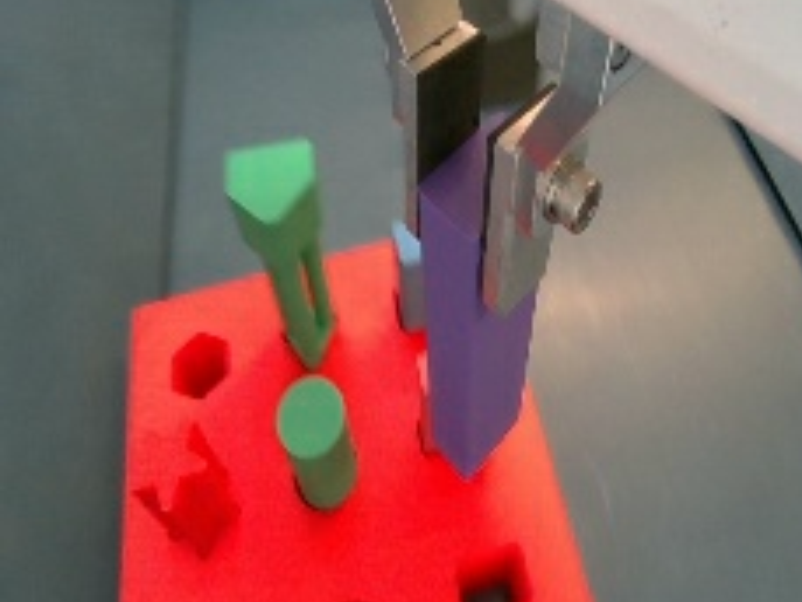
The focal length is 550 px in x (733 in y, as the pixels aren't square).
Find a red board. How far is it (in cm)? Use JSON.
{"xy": [281, 579], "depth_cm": 27.9}
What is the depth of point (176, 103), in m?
0.500
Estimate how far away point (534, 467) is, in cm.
30.4
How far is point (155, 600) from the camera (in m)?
0.273
